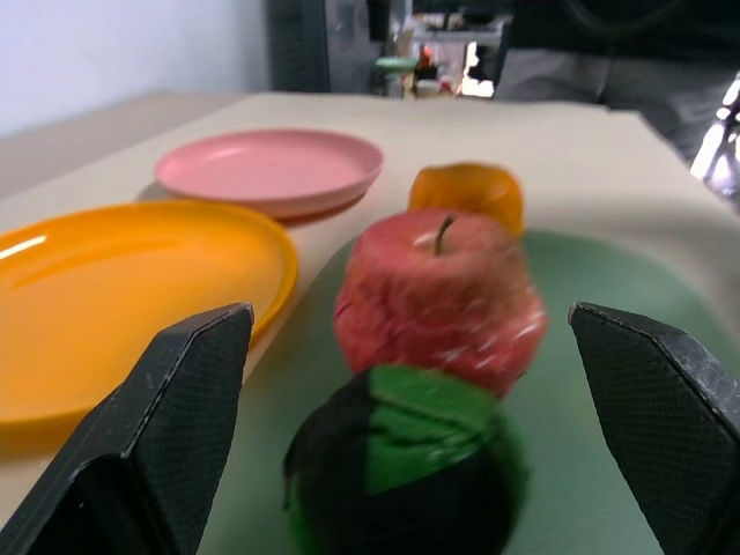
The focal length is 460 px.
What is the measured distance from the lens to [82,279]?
273 mm

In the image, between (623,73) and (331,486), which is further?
(623,73)

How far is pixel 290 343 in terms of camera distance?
0.221 m

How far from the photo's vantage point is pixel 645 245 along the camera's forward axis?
0.990ft

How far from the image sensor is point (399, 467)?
0.307ft

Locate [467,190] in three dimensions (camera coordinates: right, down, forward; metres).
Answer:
(0.052, -0.048, 0.245)

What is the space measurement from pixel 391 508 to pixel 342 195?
0.933ft

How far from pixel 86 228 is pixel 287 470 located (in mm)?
270

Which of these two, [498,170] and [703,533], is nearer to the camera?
[703,533]

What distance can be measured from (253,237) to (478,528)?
0.785 feet

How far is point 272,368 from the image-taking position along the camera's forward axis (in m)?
0.207

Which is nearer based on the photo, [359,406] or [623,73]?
[359,406]

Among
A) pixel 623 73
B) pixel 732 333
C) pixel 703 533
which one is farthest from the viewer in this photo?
pixel 623 73

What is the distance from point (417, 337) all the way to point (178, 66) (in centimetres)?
94.0

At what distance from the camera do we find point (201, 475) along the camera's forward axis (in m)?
0.072

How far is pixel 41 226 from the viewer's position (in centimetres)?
29.0

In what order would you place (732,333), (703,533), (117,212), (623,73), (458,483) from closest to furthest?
(703,533)
(458,483)
(732,333)
(117,212)
(623,73)

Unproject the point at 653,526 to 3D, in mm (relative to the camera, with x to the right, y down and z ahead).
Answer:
(46, 40, 73)

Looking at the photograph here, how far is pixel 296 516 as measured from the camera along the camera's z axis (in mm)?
104

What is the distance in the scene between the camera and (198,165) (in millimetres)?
435

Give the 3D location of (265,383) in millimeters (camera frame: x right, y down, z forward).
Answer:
(-46, 46, 199)

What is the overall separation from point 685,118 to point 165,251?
0.958 meters
